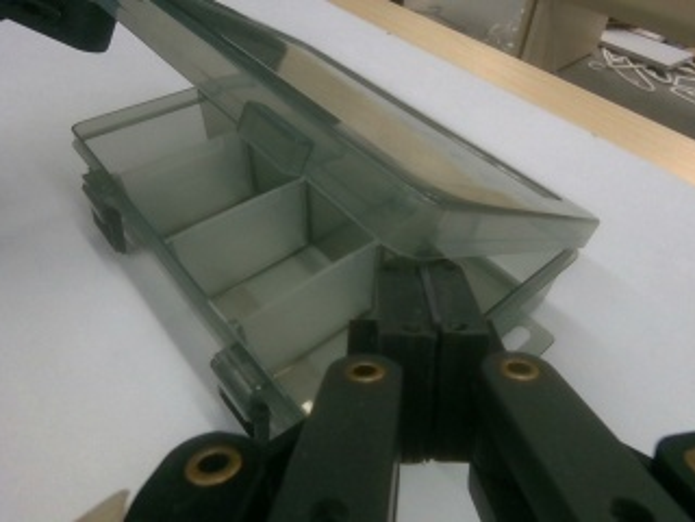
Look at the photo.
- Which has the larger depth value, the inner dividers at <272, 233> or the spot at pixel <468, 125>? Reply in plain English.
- The more distant is the spot at pixel <468, 125>.
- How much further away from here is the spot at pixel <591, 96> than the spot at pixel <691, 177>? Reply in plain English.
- The spot at pixel <591, 96> is 0.068 metres farther back.
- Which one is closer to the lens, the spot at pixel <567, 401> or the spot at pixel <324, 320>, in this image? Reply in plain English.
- It's the spot at pixel <567, 401>.
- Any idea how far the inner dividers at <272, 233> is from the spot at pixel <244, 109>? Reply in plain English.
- Straight line: 0.068 metres.
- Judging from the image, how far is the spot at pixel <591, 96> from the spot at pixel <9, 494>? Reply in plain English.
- 0.441 metres or so.
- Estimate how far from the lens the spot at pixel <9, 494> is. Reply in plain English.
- Approximately 0.154 metres.
